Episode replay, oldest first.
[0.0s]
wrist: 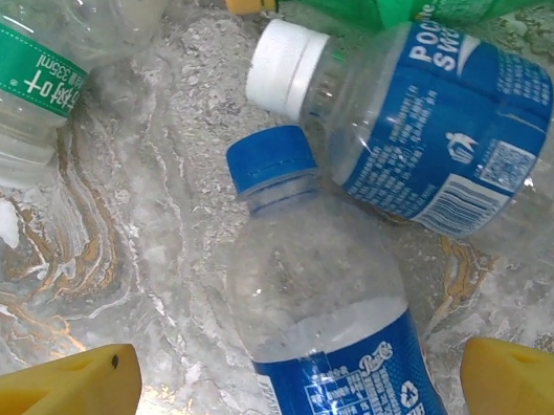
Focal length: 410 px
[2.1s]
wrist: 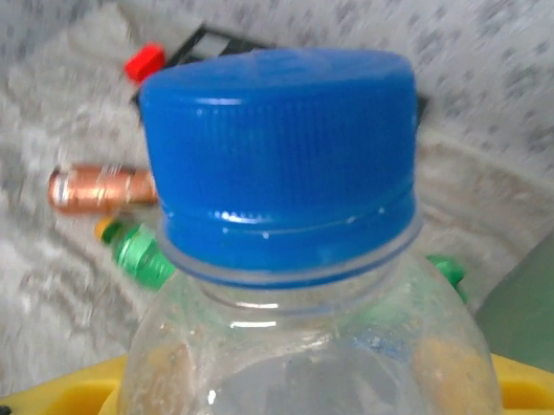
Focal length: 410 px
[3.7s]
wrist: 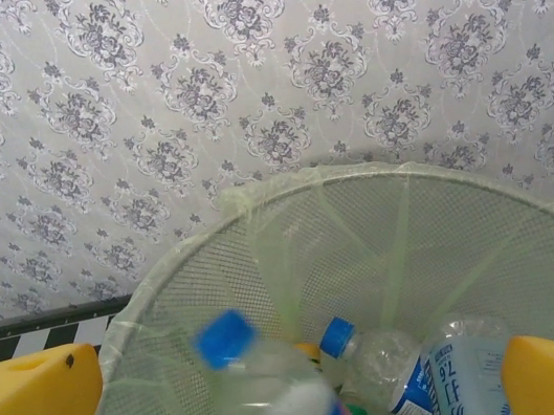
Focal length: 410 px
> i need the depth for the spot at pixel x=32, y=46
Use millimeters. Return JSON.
{"estimate_mm": 341}
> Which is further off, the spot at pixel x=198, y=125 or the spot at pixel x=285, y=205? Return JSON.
{"estimate": "spot at pixel x=198, y=125"}
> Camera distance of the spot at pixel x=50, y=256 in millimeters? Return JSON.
{"estimate_mm": 521}
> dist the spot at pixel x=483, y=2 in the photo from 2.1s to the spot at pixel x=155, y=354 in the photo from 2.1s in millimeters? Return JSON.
{"estimate_mm": 491}
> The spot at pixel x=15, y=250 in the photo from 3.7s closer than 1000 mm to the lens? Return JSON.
{"estimate": true}
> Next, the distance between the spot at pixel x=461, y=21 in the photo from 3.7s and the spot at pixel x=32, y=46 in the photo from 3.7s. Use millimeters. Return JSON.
{"estimate_mm": 349}
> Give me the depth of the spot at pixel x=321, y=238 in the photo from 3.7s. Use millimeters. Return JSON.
{"estimate_mm": 282}
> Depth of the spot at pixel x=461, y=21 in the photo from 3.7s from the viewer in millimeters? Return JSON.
{"estimate_mm": 320}
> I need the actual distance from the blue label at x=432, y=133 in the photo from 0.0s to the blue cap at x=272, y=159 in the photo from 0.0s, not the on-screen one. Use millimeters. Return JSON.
{"estimate_mm": 51}
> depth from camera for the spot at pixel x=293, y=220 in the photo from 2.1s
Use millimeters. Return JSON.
{"estimate_mm": 61}
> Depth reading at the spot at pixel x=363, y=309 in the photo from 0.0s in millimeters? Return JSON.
{"estimate_mm": 117}
